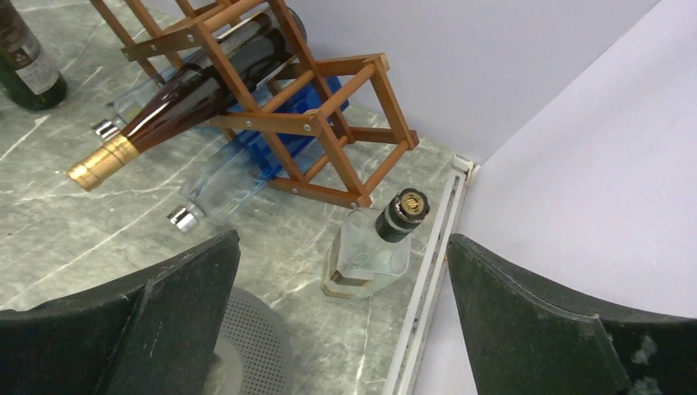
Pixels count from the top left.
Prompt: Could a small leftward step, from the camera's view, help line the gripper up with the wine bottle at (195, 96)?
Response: yes

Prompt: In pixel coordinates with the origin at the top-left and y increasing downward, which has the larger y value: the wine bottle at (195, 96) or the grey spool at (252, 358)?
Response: the grey spool

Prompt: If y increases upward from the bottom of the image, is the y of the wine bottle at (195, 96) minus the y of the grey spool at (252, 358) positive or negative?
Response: positive

